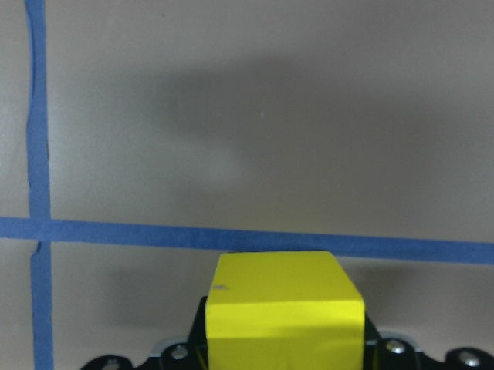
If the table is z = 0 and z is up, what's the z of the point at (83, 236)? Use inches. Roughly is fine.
0 inches

